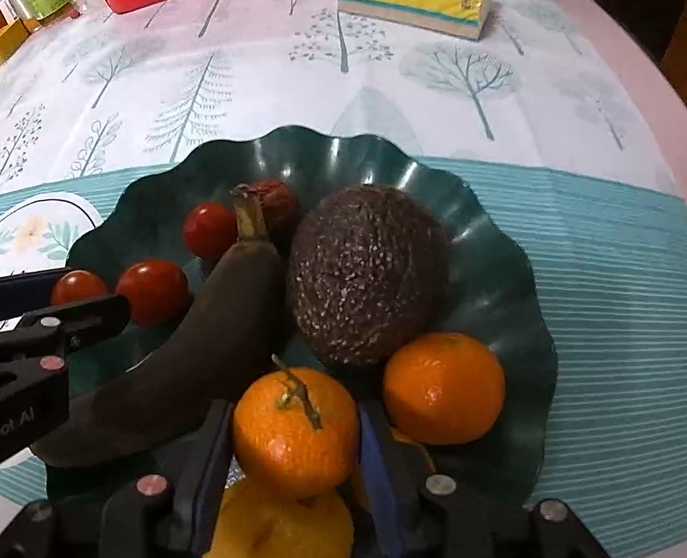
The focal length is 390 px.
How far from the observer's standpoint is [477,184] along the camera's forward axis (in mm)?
212

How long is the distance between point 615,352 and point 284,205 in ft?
0.600

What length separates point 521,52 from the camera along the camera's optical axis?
0.919 feet

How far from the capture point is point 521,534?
6.5 centimetres

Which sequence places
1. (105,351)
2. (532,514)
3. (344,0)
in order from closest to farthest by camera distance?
1. (532,514)
2. (105,351)
3. (344,0)

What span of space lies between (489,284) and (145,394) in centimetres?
14.6

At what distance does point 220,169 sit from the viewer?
19.5cm

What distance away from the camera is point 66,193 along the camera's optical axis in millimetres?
227

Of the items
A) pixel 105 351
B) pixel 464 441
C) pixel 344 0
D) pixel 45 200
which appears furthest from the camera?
pixel 344 0

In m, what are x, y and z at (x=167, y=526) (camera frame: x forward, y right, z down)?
(0.062, -0.035, 0.051)

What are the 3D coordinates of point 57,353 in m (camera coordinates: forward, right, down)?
(0.094, -0.086, 0.021)

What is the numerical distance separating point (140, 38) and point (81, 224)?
26.4cm

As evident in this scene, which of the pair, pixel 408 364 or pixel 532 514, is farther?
pixel 408 364

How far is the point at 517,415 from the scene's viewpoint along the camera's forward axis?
0.443 ft

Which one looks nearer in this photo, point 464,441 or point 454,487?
point 454,487

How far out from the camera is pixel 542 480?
142 millimetres

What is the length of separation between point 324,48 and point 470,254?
22.1cm

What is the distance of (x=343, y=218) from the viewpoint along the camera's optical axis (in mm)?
136

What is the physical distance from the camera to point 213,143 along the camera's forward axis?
19.5 centimetres

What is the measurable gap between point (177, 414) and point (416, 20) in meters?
0.347

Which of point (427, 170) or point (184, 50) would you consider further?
point (184, 50)

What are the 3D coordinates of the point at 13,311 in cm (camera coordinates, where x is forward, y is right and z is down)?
(11.6, -13.2, 1.1)

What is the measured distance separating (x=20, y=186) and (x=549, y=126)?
1.358ft
